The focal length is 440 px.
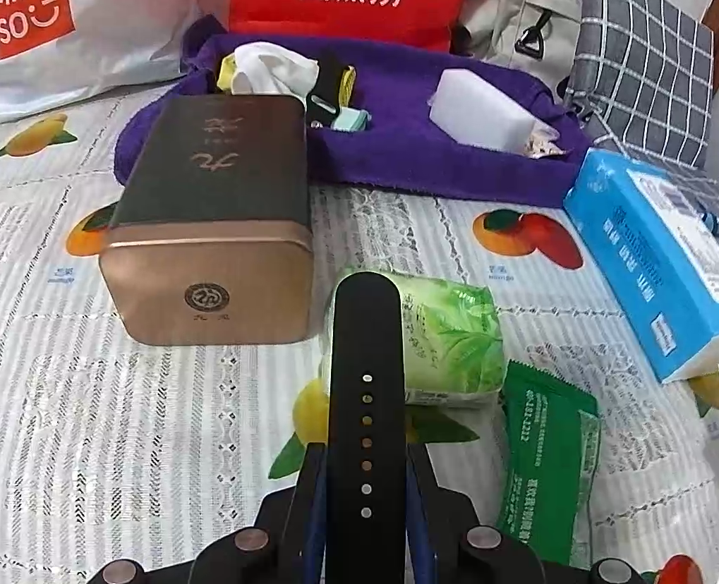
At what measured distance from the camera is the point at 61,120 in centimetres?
29.2

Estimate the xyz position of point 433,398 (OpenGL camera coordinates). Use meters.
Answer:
(0.030, -0.042, -0.168)

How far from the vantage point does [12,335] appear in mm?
167

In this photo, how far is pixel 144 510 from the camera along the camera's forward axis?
132 mm

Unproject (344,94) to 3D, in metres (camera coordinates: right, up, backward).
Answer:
(-0.012, 0.157, -0.319)

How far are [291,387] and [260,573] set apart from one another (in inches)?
4.36

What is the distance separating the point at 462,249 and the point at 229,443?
17.0cm

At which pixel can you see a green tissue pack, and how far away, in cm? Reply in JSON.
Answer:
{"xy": [453, 343], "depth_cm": 17.9}

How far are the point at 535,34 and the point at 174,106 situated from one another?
0.39m

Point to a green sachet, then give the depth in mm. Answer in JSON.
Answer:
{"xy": [548, 463], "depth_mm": 161}

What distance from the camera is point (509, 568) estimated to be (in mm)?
63

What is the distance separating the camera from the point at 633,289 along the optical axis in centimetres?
23.4

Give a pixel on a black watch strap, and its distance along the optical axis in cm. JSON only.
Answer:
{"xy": [366, 393], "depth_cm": 11.7}

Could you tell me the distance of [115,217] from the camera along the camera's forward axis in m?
0.14

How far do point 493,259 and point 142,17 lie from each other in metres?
0.34

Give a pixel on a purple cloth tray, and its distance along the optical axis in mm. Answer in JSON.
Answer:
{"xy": [428, 153], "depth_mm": 257}

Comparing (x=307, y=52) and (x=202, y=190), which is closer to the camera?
(x=202, y=190)

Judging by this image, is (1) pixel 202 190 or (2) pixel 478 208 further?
(2) pixel 478 208

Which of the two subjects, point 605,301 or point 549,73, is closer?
point 605,301

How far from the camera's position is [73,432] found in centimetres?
14.6

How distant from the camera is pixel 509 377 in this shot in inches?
7.53
